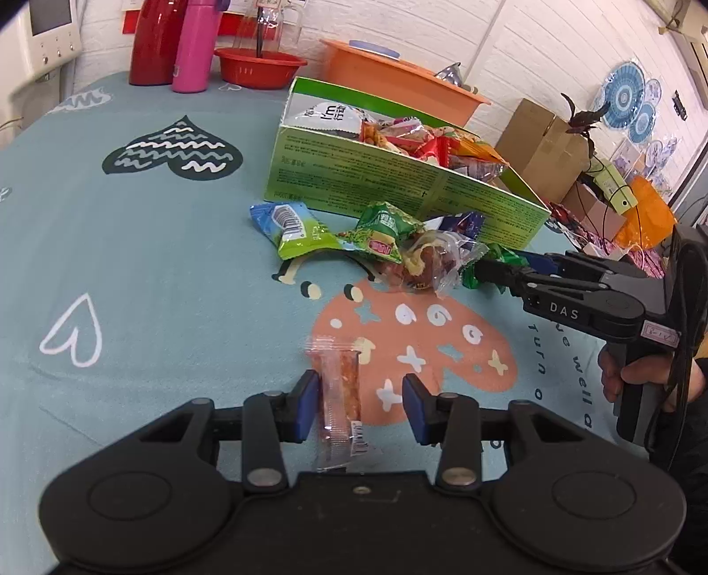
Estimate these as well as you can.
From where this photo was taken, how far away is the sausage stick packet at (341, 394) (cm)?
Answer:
The sausage stick packet at (341, 394) sits about 14.9 centimeters away.
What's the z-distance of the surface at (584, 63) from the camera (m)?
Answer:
Somewhere near 0.641 meters.
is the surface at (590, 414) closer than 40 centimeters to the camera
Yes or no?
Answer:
Yes.
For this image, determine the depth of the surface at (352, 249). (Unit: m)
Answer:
Estimated at 0.223 meters.
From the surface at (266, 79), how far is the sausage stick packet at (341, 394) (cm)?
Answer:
Looks like 55.9 centimeters.
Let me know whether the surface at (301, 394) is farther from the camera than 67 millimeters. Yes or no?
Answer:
Yes.
